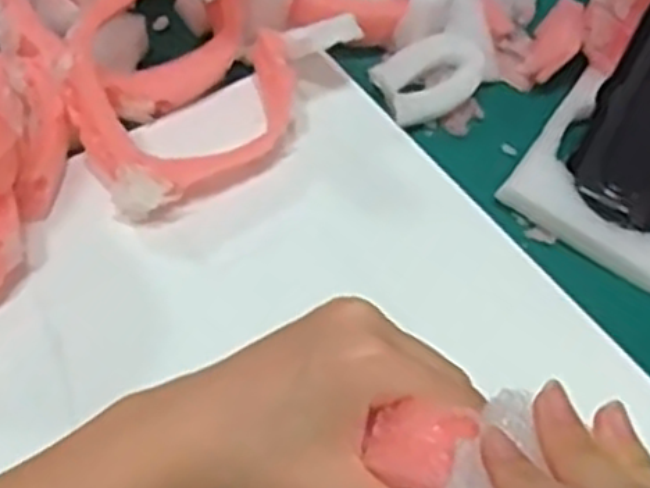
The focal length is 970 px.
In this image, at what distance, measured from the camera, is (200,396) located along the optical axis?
0.319 m

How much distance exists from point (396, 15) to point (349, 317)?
250 millimetres

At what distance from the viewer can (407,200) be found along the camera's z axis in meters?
0.458

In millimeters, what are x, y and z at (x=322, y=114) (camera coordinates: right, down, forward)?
(-2, -65, 484)

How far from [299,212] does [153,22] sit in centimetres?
14.9

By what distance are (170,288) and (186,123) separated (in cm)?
9.6

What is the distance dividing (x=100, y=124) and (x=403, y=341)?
0.186 meters

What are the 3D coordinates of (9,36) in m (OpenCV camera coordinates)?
(-0.154, -0.101, 0.456)

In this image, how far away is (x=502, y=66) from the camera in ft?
1.737

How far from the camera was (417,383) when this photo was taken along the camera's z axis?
0.298 m

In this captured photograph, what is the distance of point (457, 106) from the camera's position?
19.85 inches

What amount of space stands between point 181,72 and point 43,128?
75 millimetres

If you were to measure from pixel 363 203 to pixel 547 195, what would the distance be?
0.295 ft

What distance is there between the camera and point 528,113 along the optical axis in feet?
1.688

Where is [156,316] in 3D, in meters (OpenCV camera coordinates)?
(-0.074, 0.031, 0.418)

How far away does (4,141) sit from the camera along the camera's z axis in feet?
1.180

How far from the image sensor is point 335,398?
0.301 metres

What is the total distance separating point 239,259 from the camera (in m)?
0.433
